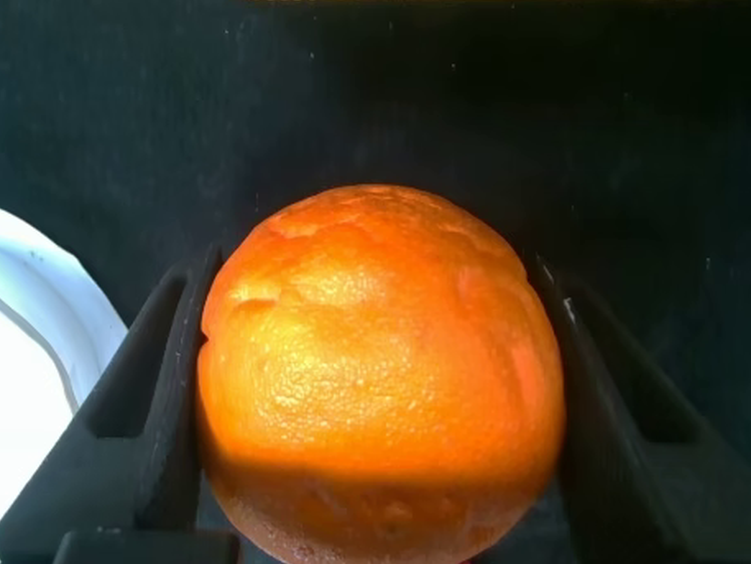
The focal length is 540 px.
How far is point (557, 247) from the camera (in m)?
0.131
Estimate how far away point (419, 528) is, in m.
0.078
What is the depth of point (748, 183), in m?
0.122
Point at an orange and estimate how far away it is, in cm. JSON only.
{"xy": [383, 374], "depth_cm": 7.6}
